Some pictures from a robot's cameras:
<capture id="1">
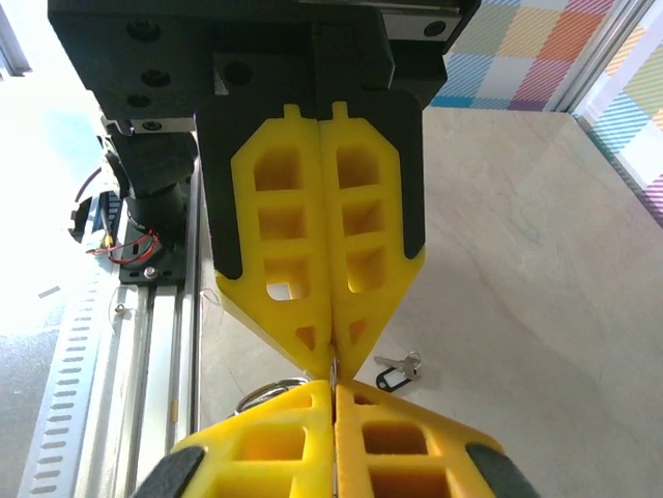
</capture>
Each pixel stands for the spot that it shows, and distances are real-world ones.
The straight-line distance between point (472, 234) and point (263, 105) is 0.53 meters.
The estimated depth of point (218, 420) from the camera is 0.38 meters.
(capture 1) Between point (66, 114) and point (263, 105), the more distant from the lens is point (66, 114).
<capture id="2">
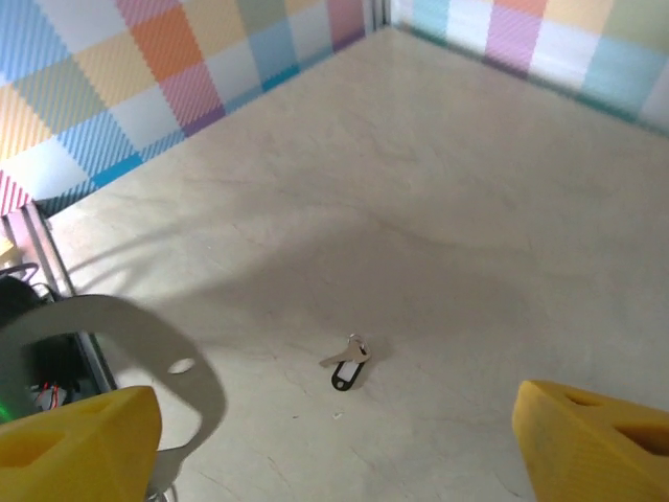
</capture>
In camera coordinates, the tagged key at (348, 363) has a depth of 0.41 meters.
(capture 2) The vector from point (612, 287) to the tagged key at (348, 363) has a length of 0.28 meters.
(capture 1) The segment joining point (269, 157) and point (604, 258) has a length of 0.65 meters.
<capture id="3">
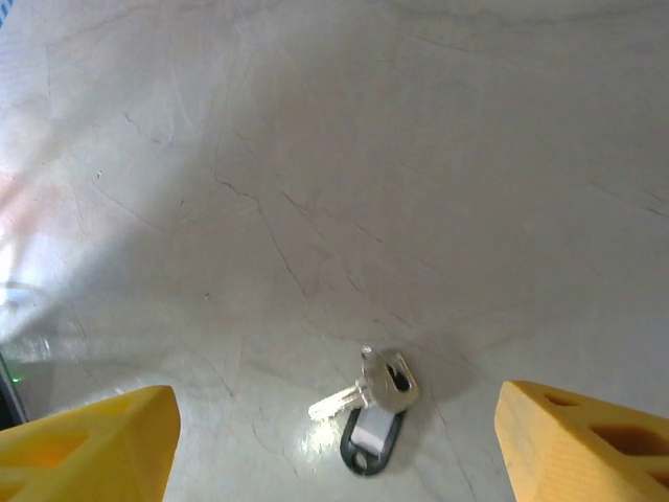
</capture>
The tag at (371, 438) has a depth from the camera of 0.17 meters.
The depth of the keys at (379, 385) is 0.17 meters.
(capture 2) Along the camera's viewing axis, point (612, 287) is 0.42 meters out.
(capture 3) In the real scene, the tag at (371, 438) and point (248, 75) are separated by 0.20 meters, point to point.
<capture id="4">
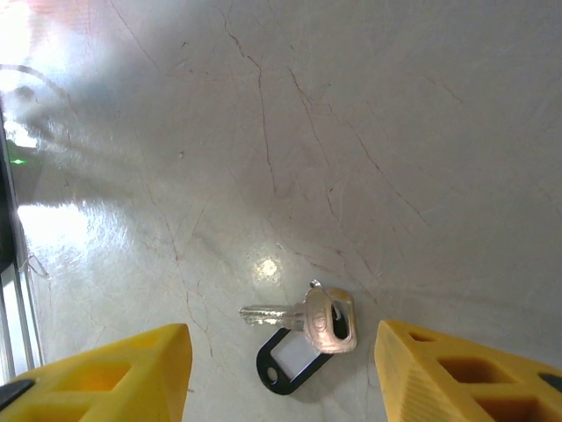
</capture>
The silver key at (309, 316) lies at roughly 0.14 meters from the camera.
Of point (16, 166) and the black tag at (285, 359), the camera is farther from point (16, 166).
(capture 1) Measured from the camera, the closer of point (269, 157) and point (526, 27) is point (269, 157).
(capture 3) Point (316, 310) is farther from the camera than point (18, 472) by 0.13 meters.
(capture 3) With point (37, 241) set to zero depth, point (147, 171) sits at -0.05 meters.
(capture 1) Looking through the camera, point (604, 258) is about 0.58 meters away.
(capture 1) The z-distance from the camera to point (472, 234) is 0.57 meters.
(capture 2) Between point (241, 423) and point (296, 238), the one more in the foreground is point (241, 423).
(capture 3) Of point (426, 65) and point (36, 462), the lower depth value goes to point (36, 462).
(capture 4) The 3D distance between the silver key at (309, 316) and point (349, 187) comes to 0.05 meters.
